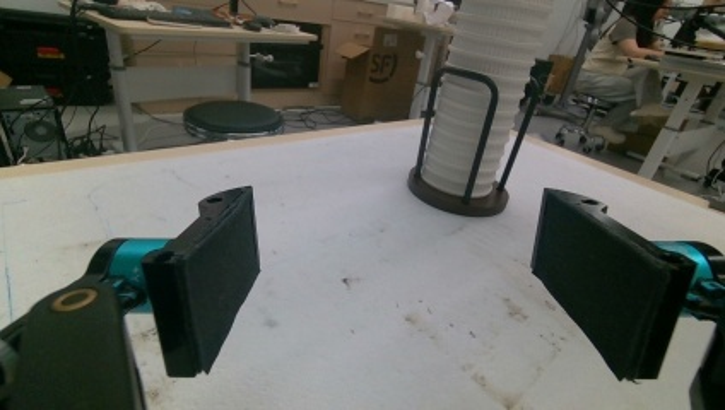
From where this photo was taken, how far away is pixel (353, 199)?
~0.36 m
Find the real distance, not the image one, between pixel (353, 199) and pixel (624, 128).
~3.21 m
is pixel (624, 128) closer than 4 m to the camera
Yes
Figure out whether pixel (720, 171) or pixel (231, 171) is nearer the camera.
Pixel (231, 171)
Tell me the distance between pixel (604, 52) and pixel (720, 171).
~1.16 m
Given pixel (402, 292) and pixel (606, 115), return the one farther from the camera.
Pixel (606, 115)
